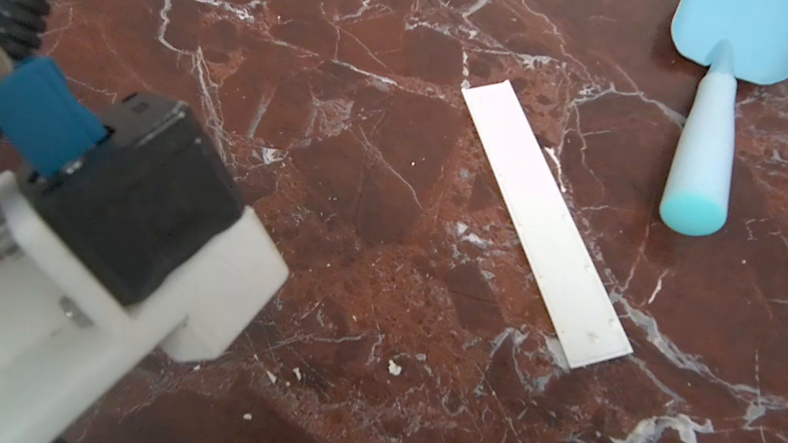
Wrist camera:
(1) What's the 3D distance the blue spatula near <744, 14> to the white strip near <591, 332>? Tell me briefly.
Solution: ~0.218 meters
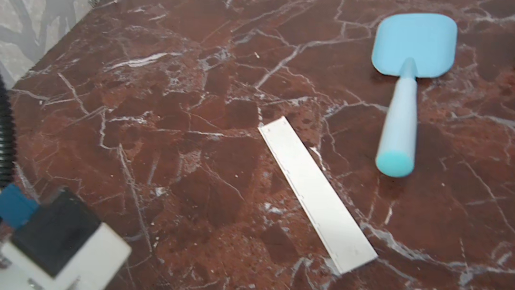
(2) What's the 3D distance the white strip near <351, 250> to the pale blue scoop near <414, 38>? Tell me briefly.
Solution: ~0.222 meters
